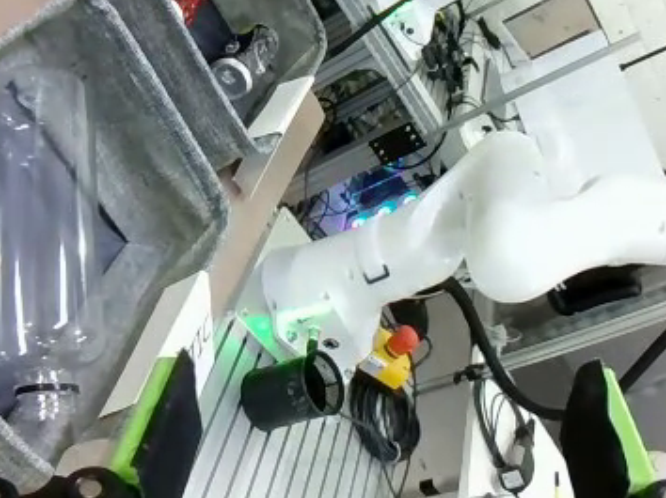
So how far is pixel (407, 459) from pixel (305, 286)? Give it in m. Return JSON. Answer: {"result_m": 0.384}
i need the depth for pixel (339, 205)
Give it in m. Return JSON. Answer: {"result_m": 2.273}
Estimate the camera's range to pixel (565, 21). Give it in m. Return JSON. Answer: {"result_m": 2.417}
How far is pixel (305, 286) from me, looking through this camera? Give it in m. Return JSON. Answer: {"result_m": 0.884}
